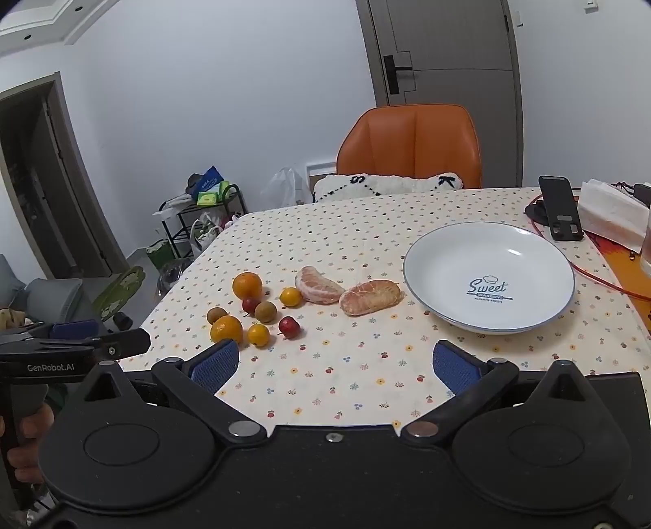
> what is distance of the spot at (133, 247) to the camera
244.2 centimetres, roughly.
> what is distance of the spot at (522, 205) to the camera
48.4 centimetres, roughly.
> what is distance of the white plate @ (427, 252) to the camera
37.4 centimetres, roughly.
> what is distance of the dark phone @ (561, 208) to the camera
38.4 centimetres, roughly.
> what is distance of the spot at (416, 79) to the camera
141.9 centimetres, roughly.
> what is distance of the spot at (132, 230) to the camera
236.9 centimetres, roughly.
